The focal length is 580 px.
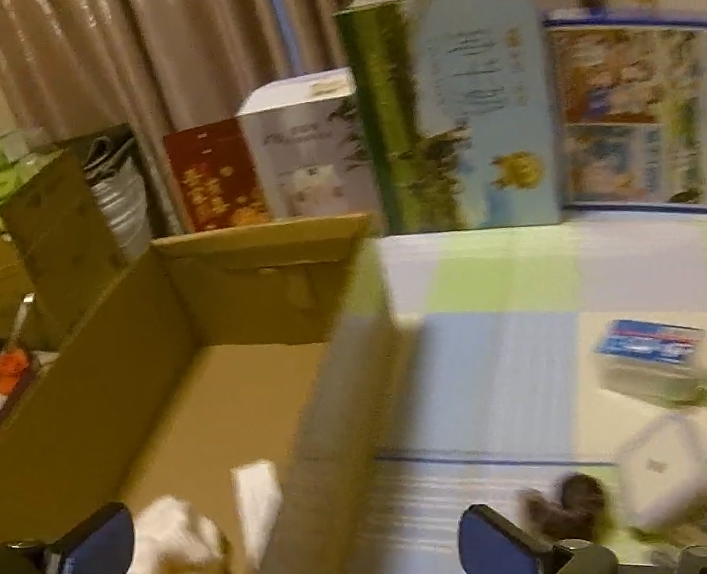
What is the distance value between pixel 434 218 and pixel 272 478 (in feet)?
1.287

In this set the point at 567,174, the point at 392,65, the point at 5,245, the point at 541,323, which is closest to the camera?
the point at 541,323

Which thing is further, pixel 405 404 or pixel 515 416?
pixel 405 404

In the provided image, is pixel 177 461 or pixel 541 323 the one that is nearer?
pixel 177 461

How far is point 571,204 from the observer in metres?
0.673

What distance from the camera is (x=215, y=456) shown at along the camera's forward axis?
464 millimetres

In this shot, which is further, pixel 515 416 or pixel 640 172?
pixel 640 172

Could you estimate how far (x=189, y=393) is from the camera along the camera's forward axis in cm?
53.8

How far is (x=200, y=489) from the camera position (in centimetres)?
43.5

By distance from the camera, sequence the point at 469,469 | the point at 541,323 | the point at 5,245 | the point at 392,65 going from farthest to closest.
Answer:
the point at 5,245 > the point at 392,65 > the point at 541,323 > the point at 469,469

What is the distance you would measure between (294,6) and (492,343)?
1.208 metres

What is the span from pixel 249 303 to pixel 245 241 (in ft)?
0.224

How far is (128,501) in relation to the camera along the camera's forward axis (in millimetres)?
436

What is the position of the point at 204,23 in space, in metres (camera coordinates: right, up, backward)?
(-0.398, 0.757, -1.523)

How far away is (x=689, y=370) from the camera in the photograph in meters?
0.379

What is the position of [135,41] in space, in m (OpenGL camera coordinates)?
(-0.603, 0.729, -1.531)

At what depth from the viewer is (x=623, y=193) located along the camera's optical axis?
640 millimetres

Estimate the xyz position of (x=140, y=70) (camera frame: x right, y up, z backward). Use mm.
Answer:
(-596, 647, -1572)

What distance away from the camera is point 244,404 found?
50.8 centimetres

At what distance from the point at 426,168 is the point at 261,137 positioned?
18.7 centimetres

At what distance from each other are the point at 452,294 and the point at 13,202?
1.003m

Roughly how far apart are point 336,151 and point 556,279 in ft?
0.899

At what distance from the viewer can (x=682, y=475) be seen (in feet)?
1.000
